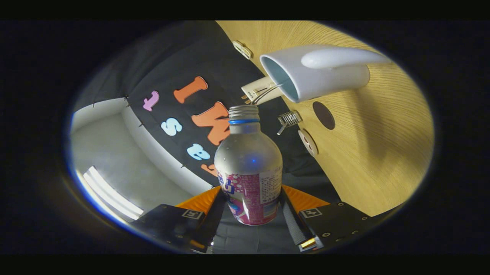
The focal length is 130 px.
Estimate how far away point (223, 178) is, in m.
0.104
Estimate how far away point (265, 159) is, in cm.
9.7
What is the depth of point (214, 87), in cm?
79.6
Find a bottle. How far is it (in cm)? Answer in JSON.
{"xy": [247, 156], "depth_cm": 9.5}
